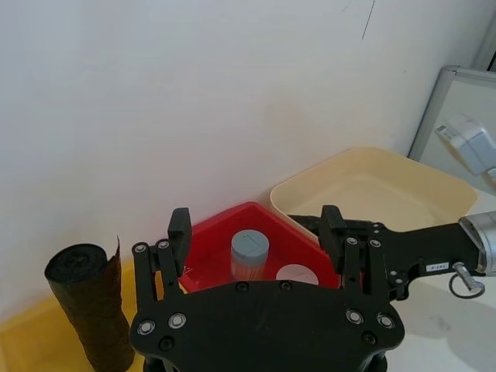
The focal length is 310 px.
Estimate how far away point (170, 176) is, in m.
0.390
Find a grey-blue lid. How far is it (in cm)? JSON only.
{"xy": [249, 243], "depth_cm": 41.4}
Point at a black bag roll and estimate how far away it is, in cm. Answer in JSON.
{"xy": [83, 279], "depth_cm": 24.2}
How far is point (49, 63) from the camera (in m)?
0.252
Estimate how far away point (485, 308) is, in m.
0.487
